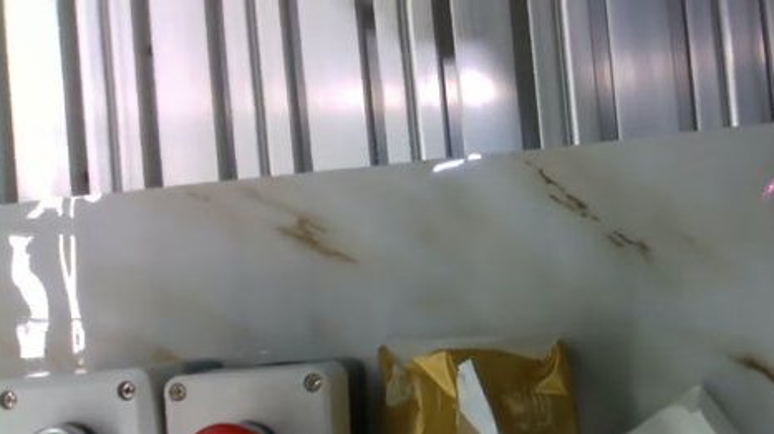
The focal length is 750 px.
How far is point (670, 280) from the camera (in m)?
0.38
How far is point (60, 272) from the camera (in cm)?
39.2
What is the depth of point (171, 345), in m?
0.39
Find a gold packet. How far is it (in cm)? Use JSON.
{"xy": [479, 421], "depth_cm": 29.9}
